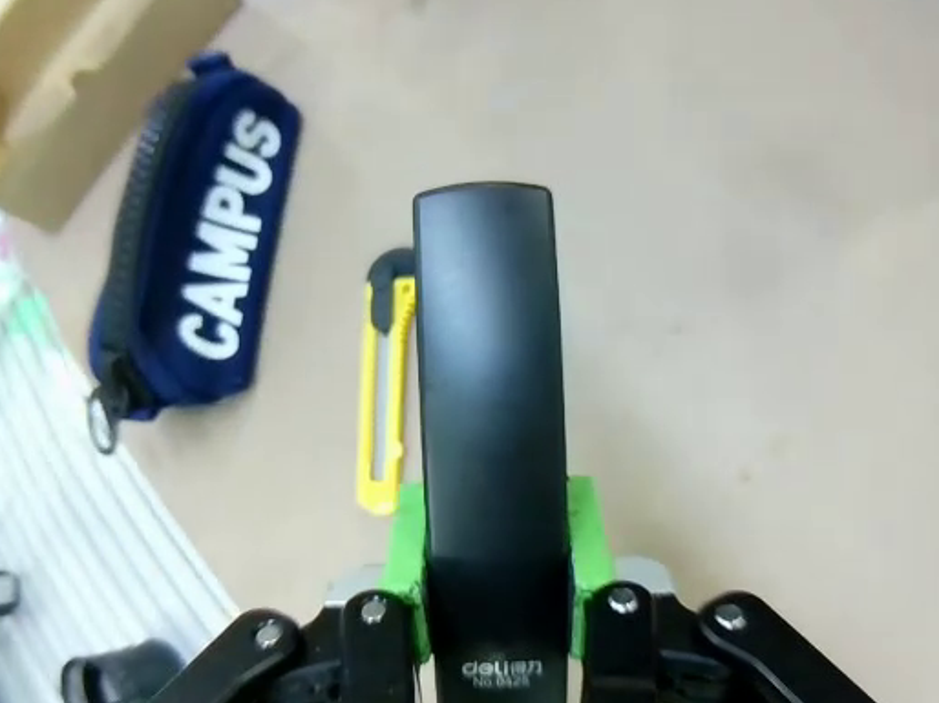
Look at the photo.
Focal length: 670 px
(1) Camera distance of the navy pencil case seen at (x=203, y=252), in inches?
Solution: Roughly 14.5 in.
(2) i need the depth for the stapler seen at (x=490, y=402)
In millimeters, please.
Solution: Roughly 123 mm.
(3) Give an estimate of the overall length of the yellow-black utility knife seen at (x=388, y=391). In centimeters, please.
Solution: Roughly 14.6 cm.
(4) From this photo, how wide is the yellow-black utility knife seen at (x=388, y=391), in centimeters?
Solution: Roughly 2.6 cm.
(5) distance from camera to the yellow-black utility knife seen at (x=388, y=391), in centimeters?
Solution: Roughly 36.6 cm.
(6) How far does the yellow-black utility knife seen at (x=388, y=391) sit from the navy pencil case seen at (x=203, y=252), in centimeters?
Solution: Roughly 13.7 cm.
